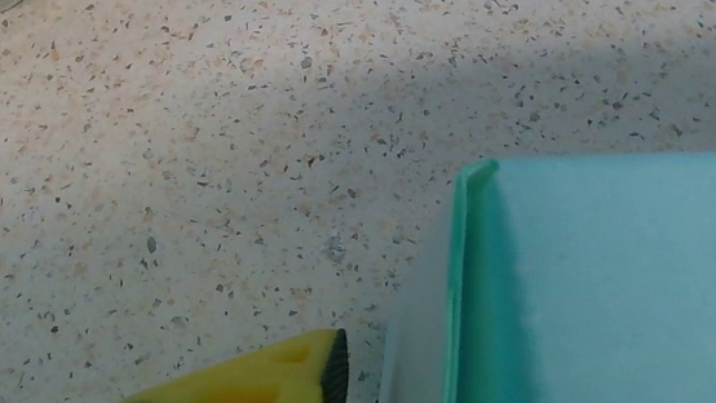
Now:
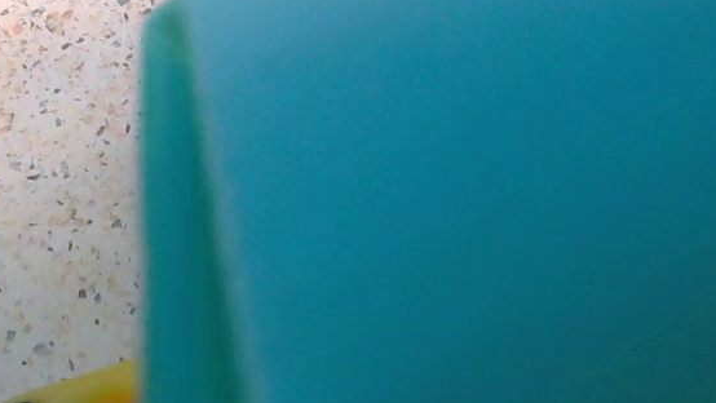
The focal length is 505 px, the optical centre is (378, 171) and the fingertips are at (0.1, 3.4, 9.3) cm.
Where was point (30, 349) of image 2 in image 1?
[169, 318]
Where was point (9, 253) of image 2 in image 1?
[170, 238]
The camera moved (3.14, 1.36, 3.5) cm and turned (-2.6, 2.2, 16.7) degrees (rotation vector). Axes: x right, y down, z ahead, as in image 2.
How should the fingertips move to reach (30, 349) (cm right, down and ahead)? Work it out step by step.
Same point in image 1: (169, 318)
Lens distortion: small
With the camera's turn undone = (169, 318) rotated by (2.6, -2.2, -16.7) degrees = (198, 352)
Shift in x = 198 - 30 = 168 px
Pixels from centre = 198 - 378 = -180 px
Depth = (focal length * move right - pixels from centre * move ahead) / shift = (505 * 3.14 - (-180) * 3.5) / 168 = (1585.7 - (-630)) / 168 = 2215.7 / 168 = 13.2 cm
Right of the camera = (x - centre x) * depth / focal length = (30 - 378) * 13.2 / 505 = -9.1 cm
Down from the camera = (y - centre y) * depth / focal length = (349 - 171) * 13.2 / 505 = 4.7 cm
From the fingertips = (right, down, depth) - fingertips = (-9.1, 4.7, 13.2) - (0.1, 3.4, 9.3) = (-9.2, 1.3, 3.9) cm
Is that point where the fingertips would close? no
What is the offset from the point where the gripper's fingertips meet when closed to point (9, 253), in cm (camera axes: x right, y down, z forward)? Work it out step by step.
Same point in image 1: (170, 238)
Lens distortion: small
With the camera's turn undone = (170, 238) rotated by (2.6, -2.2, -16.7) degrees = (174, 276)
Shift in x = 174 - 9 = 165 px
Pixels from centre = 174 - 378 = -204 px
Depth = (focal length * move right - pixels from centre * move ahead) / shift = (505 * 3.14 - (-204) * 3.5) / 165 = (1585.7 - (-714)) / 165 = 2299.7 / 165 = 13.9 cm
Right of the camera = (x - centre x) * depth / focal length = (9 - 378) * 13.9 / 505 = -10.2 cm
Down from the camera = (y - centre y) * depth / focal length = (253 - 171) * 13.9 / 505 = 2.3 cm
From the fingertips = (right, down, depth) - fingertips = (-10.2, 2.3, 13.9) - (0.1, 3.4, 9.3) = (-10.3, -1.1, 4.6) cm
Is that point where the fingertips would close? no
